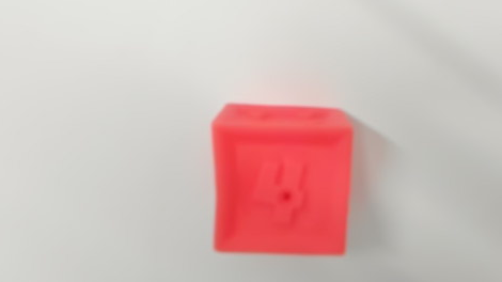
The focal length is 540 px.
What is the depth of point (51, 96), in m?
0.243
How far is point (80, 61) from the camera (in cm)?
23.9
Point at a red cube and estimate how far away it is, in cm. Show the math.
Pixel: (281, 156)
Edge pixels: (216, 177), (350, 181)
Apparent size = √((350 - 216)² + (181 - 177)²) = 134 px
Physical size ≈ 5.1 cm
Depth = focal length × physical size / apparent size = 540 × 5.1 / 134 = 20.6 cm
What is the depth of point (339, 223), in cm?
21.3
